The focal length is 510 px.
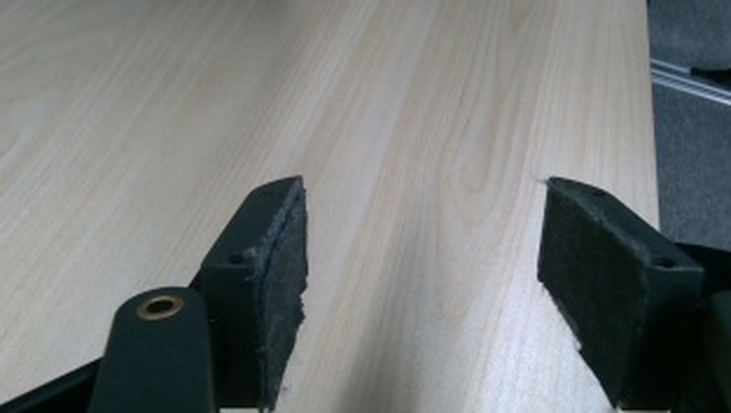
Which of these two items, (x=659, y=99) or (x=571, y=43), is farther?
(x=659, y=99)

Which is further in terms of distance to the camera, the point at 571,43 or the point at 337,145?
the point at 571,43

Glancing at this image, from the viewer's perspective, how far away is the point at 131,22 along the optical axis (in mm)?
217

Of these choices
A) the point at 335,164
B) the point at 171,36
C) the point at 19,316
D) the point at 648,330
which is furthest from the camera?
the point at 171,36

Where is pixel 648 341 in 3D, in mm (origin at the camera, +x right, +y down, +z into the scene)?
(40, 19, 71)

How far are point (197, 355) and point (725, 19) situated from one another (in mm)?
1942

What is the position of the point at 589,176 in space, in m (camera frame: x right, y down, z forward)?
(0.088, -0.012, 0.196)

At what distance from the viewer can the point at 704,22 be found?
1496 mm

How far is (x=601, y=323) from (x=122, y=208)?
0.15 meters

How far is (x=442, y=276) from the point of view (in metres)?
0.17

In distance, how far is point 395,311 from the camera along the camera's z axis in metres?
0.16

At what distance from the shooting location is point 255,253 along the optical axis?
0.251 feet

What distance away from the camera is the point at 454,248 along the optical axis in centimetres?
17.3

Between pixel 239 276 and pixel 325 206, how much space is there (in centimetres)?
10.4

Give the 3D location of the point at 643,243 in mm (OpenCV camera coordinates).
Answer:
(41, 5, 73)

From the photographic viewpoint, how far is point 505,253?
0.571 ft

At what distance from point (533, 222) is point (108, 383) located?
0.503 feet

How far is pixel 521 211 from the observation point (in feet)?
0.60

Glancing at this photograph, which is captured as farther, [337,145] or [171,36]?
[171,36]

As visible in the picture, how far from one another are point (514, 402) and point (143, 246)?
12.3cm

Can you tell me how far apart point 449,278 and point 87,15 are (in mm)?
188

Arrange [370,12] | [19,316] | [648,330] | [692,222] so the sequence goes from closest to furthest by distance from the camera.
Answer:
[648,330], [19,316], [370,12], [692,222]

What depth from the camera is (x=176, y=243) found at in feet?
0.54
